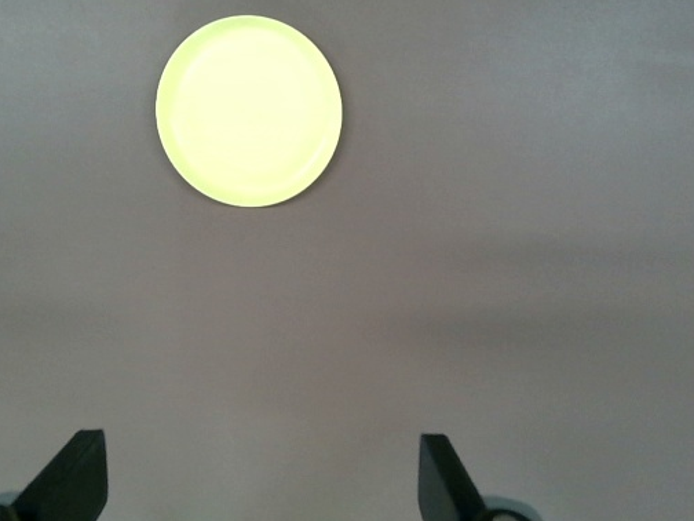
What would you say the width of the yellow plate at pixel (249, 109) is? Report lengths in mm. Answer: About 186mm across.
